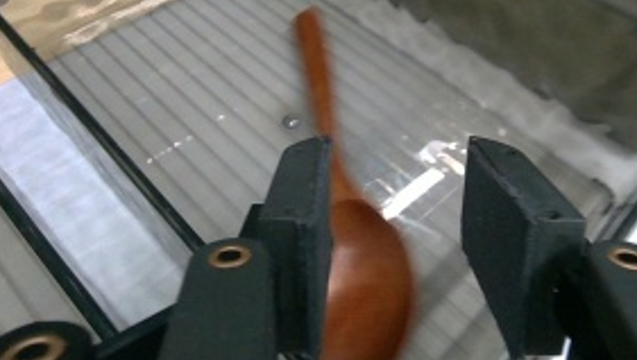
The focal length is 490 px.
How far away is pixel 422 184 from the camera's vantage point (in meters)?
0.209

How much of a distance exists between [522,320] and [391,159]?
0.472 feet

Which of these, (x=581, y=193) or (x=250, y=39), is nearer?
(x=581, y=193)

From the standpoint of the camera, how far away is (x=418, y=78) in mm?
246

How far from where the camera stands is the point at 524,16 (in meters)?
0.206

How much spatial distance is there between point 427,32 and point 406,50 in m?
0.014

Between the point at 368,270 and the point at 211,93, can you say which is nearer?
the point at 368,270

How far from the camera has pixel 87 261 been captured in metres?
0.191

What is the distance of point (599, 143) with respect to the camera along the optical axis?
218 millimetres

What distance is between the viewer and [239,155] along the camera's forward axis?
0.716ft

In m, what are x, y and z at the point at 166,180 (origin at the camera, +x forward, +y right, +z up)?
(0.211, -0.063, 0.000)

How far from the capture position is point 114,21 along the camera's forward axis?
0.266 m

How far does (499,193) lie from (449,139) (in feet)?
0.480

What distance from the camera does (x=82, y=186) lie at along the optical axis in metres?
0.209

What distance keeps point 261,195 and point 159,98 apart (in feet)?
0.247

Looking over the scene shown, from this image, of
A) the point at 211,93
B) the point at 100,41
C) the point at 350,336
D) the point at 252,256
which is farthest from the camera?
the point at 100,41

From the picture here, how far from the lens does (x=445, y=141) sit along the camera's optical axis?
223mm

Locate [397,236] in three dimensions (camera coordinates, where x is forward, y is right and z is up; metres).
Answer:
(0.186, 0.030, -0.021)

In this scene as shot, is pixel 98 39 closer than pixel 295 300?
No

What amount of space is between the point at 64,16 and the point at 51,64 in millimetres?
26

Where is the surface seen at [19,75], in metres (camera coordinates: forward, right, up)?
(0.239, -0.141, 0.050)

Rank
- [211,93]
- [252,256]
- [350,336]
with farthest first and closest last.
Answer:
[211,93]
[350,336]
[252,256]

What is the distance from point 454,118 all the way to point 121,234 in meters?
0.153
